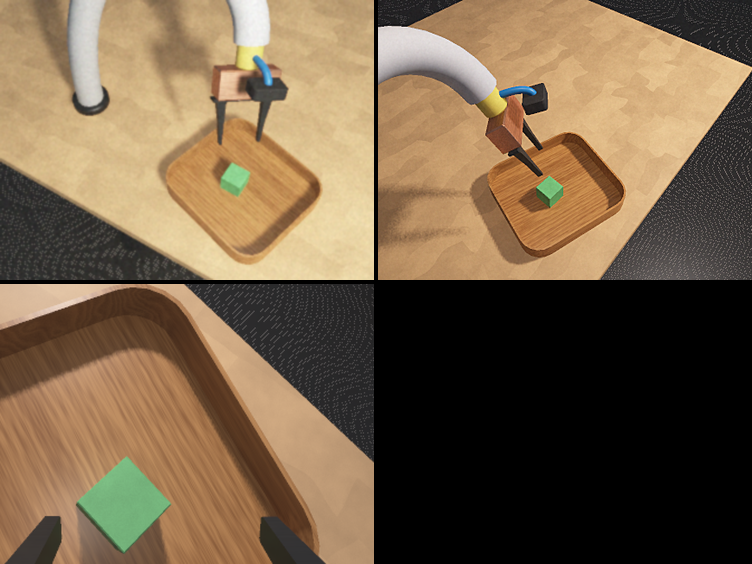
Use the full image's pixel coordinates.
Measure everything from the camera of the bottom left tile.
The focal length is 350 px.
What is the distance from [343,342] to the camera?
5.574 feet

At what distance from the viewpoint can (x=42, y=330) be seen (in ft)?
0.86

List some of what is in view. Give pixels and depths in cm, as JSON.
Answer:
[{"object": "cube", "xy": [123, 505], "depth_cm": 22.3}, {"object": "tray", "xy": [45, 442], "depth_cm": 26.0}]

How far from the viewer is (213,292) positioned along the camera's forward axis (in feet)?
5.10

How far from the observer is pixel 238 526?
291 millimetres

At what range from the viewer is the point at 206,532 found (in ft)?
0.92

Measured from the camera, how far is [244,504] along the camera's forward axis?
298 millimetres

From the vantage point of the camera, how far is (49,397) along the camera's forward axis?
271 mm

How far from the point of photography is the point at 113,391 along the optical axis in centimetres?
28.9
